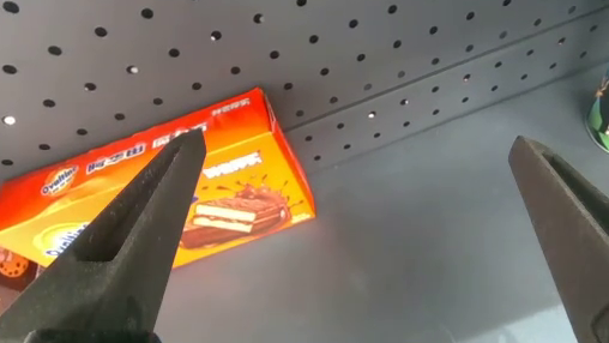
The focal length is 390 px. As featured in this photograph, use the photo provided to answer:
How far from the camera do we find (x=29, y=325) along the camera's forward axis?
6.8cm

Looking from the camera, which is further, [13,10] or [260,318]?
[260,318]

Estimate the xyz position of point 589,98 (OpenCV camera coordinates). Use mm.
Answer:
(220, -56, 288)

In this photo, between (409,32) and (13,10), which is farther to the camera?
(409,32)

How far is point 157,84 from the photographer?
0.221 metres

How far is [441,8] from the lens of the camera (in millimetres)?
230

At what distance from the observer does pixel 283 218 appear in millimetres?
278

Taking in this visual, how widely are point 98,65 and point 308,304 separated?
0.608 ft

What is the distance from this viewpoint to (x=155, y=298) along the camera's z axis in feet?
0.311

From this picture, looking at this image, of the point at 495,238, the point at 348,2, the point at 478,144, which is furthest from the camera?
the point at 478,144

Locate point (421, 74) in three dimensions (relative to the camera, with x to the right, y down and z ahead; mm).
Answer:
(80, -66, 264)

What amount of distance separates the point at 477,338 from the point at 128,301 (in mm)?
208

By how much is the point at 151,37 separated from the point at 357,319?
7.87 inches

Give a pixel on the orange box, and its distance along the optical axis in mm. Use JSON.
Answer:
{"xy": [249, 179], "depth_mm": 237}

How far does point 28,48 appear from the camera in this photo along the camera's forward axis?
0.190 meters

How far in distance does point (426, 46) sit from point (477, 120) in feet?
0.296

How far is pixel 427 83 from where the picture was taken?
271 mm

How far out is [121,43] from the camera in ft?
0.651
